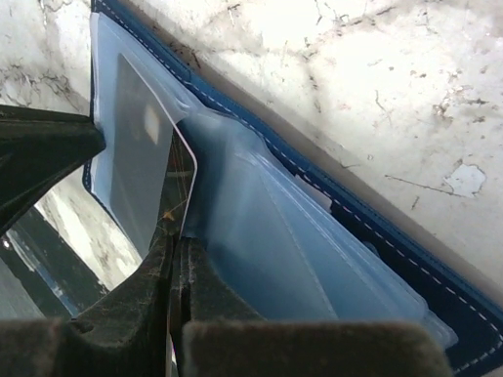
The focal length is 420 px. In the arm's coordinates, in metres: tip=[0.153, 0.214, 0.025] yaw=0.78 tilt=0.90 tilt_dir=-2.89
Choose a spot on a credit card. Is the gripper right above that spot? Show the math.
Credit card: pixel (175, 184)
Going straight down, the gripper lands at: (209, 227)
Gap right in the picture ≈ -0.002 m
Gap up in the picture ≈ 0.022 m
Picture right, in the arm's axes = (cos(yaw), sin(yaw)) = (cos(0.78), sin(0.78)) = (0.711, 0.703)
Picture up, in the arm's axes = (-sin(yaw), cos(yaw)) = (-0.703, 0.711)
Move = gap right × picture right + gap up × picture up = -0.002 × (0.711, 0.703) + 0.022 × (-0.703, 0.711) = (-0.017, 0.014) m
Goal = tip + move = (0.153, 0.214) + (-0.017, 0.014) = (0.136, 0.228) m
Length of the move = √((-0.017)² + 0.014²) = 0.022 m
Lined up (within 0.02 m)? 0.022 ≥ 0.02, so no
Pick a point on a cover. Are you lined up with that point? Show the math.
Cover: pixel (406, 257)
Going straight down, the gripper lands at: (209, 227)
Gap right in the picture ≈ 0.069 m
Gap up in the picture ≈ 0.024 m, ignoring height (the point only appears below the landing spot because of the viewpoint)
Picture right, in the arm's axes = (cos(yaw), sin(yaw)) = (cos(0.78), sin(0.78)) = (0.711, 0.703)
Picture up, in the arm's axes = (-sin(yaw), cos(yaw)) = (-0.703, 0.711)
Move = gap right × picture right + gap up × picture up = 0.069 × (0.711, 0.703) + 0.024 × (-0.703, 0.711) = (0.032, 0.066) m
Goal = tip + move = (0.153, 0.214) + (0.032, 0.066) = (0.185, 0.280) m
Length of the move = √(0.032² + 0.066²) = 0.073 m
Lined up (within 0.02 m)? 0.073 ≥ 0.02, so no
